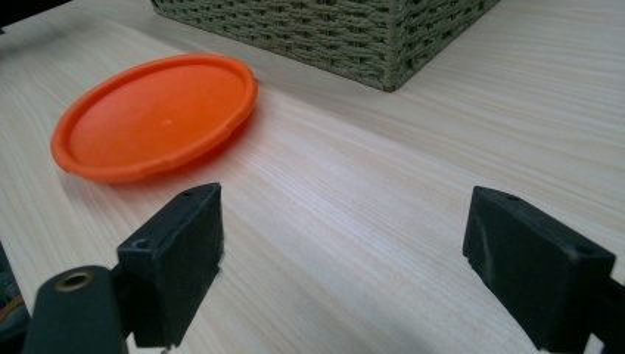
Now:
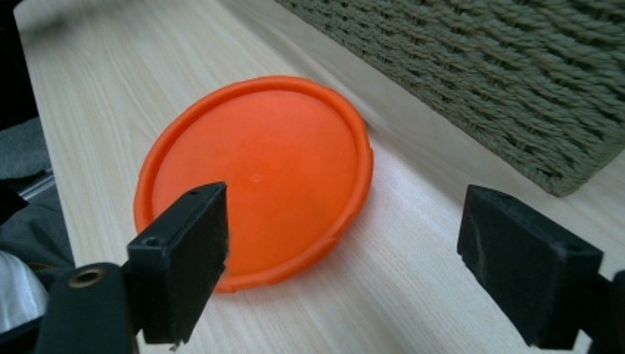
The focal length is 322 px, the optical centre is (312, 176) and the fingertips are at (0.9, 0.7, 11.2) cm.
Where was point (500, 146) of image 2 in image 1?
[348, 69]
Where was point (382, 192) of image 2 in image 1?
[268, 112]
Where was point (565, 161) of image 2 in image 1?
[380, 57]
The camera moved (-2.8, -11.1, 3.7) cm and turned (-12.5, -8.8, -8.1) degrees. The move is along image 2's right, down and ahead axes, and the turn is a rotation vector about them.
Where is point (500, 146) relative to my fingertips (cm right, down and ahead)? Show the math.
Match in image 1: (348, 69)
Lens distortion: small
Corrected for the turn = (348, 69) rotated by (12.5, 8.8, 8.1) degrees = (429, -11)
Parallax in y = -11 - 146 = -157 px
Pixels from centre = -11 - 176 = -187 px
Depth = (focal length · move down - pixels from centre · move ahead) / parallax = (322 · (-11.1) - (-187) · 3.7) / (-157) = (-3574.2 - (-691.9)) / (-157) = -2882.3 / (-157) = 18.4 cm
Right of the camera = (x - centre x) · depth / focal length = (500 - 312) · 18.4 / 322 = 10.7 cm
Down from the camera = (y - centre y) · depth / focal length = (146 - 176) · 18.4 / 322 = -1.7 cm
Offset = (right, down, depth) - fingertips = (10.7, -1.7, 18.4) - (0.9, 0.7, 11.2) = (9.8, -2.4, 7.2) cm
Would the fingertips close on that exact spot? no
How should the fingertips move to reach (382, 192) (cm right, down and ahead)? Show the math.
Match in image 1: (268, 112)
Lens distortion: small
Corrected for the turn = (268, 112) rotated by (12.5, 8.8, 8.1) degrees = (332, 33)
Parallax in y = 33 - 192 = -159 px
Pixels from centre = 33 - 176 = -143 px
Depth = (focal length · move down - pixels from centre · move ahead) / parallax = (322 · (-11.1) - (-143) · 3.7) / (-159) = (-3574.2 - (-529.1)) / (-159) = -3045.1 / (-159) = 19.2 cm
Right of the camera = (x - centre x) · depth / focal length = (382 - 312) · 19.2 / 322 = 4.2 cm
Down from the camera = (y - centre y) · depth / focal length = (192 - 176) · 19.2 / 322 = 1.0 cm
Offset = (right, down, depth) - fingertips = (4.2, 1.0, 19.2) - (0.9, 0.7, 11.2) = (3.3, 0.3, 8.0) cm
Would the fingertips close on that exact spot? no
